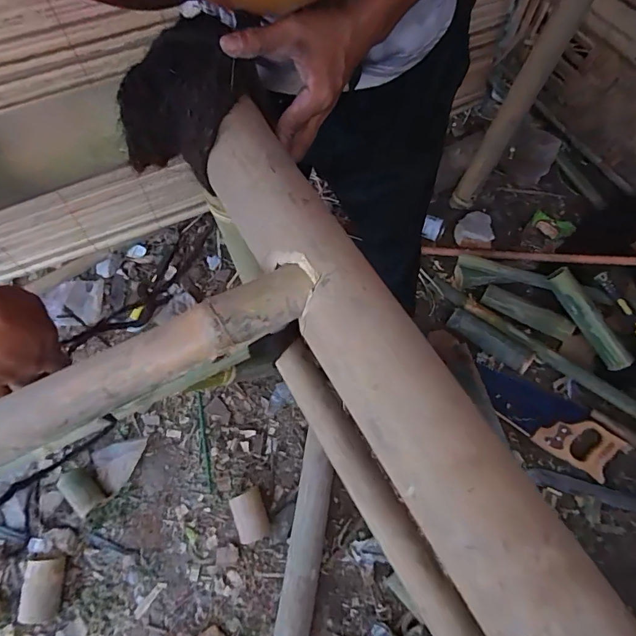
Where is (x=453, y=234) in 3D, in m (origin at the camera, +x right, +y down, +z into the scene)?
(0.395, -0.247, 1.272)

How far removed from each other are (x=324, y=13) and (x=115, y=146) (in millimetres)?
209

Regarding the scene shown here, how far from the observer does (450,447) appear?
0.254 meters

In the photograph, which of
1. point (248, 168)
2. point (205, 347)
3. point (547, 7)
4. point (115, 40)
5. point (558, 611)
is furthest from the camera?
point (547, 7)

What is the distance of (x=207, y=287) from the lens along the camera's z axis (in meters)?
1.233

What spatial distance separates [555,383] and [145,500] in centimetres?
102.7

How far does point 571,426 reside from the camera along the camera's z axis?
106.2 cm

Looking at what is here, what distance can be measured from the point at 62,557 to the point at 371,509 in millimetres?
686

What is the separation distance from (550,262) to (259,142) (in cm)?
105.4

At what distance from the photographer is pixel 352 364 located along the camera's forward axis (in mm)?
278

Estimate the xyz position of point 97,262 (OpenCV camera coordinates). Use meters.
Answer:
(-0.624, -0.159, 1.238)

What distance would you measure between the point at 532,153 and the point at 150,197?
3.659 ft

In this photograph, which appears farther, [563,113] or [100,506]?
[563,113]

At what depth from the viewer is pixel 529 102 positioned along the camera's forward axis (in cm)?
107.9

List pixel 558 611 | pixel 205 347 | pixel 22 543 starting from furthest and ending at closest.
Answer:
pixel 22 543 → pixel 205 347 → pixel 558 611

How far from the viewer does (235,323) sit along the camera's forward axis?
296mm

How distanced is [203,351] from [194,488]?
0.867m

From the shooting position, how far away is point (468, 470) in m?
0.248

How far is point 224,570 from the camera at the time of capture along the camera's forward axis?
98.9 cm

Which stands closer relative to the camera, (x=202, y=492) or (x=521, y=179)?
(x=202, y=492)

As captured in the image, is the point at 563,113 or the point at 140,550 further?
the point at 563,113

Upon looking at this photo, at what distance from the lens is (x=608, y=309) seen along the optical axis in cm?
113.7

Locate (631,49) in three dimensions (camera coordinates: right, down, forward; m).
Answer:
(0.802, -0.688, 1.084)
